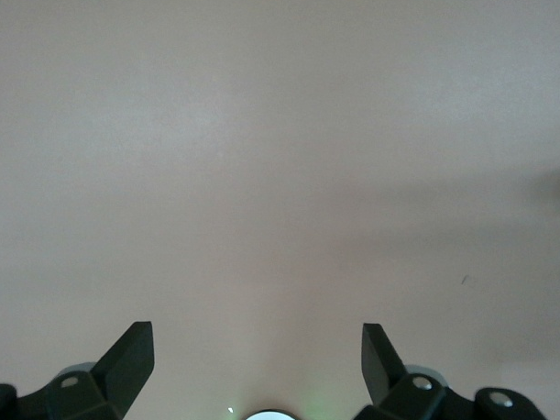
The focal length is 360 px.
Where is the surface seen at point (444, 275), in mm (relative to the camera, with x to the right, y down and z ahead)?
(302, 121, 652)

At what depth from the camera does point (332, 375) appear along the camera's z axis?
2.265 feet

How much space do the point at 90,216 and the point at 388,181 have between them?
545 millimetres

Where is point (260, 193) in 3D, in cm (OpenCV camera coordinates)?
(-3.4, -3.0, 63.4)

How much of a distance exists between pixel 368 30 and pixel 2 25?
61.8 centimetres

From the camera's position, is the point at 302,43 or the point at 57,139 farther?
the point at 57,139

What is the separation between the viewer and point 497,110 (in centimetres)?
60.0

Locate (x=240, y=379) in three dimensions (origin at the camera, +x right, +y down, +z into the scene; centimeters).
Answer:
(-7.8, 33.4, 69.7)

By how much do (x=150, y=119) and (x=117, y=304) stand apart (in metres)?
0.357

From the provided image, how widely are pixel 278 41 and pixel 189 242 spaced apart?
384 millimetres

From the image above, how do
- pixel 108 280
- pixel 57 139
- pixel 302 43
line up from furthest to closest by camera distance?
pixel 108 280 → pixel 57 139 → pixel 302 43

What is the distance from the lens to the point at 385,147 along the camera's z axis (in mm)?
616

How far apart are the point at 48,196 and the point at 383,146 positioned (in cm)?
61.3

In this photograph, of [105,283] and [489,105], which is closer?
[489,105]

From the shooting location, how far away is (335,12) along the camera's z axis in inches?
22.87

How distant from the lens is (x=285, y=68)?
1.962 ft

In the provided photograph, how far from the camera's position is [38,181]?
64.3 cm

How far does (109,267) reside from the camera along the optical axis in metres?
0.667

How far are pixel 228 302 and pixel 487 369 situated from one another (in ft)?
1.690

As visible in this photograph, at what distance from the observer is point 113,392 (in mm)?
118

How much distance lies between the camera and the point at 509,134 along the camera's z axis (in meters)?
0.606

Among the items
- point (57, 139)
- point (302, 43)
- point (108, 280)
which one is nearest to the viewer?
point (302, 43)

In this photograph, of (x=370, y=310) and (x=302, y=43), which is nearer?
(x=302, y=43)
